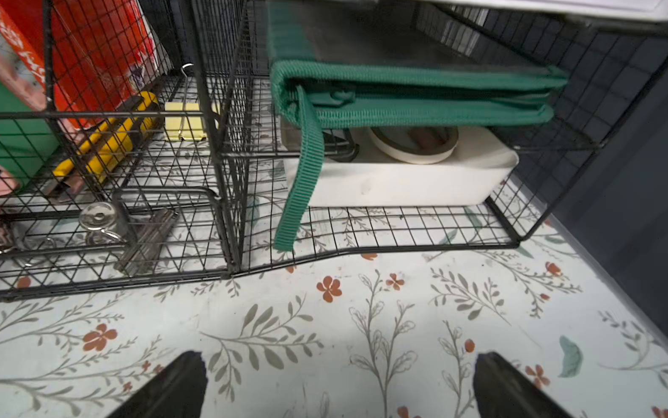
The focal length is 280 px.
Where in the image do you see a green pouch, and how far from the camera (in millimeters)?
[411,91], 156 millimeters

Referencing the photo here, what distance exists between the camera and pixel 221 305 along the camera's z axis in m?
0.18

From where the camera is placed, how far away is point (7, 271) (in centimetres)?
18.0

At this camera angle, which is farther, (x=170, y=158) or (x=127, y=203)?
(x=170, y=158)

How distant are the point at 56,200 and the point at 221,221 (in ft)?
0.48

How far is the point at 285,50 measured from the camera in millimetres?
143

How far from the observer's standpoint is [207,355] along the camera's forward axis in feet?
0.53

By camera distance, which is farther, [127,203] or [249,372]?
[127,203]

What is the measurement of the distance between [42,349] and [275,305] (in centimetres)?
11.7

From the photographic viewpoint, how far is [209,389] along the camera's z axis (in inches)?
5.87

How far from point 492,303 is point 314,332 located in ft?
0.41

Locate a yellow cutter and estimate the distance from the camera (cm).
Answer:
(108, 140), 24.3 cm

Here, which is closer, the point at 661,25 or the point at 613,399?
the point at 661,25

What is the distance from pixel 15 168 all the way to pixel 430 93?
0.958ft

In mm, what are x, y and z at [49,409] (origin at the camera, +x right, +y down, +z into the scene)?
(-129, 85, 136)

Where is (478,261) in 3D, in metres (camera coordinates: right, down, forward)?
(0.114, 0.038, 0.221)

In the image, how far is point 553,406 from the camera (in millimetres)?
69

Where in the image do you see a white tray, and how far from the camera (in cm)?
[402,179], 20.6 cm

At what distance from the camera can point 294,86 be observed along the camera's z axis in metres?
0.14

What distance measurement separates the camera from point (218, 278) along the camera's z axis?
187mm
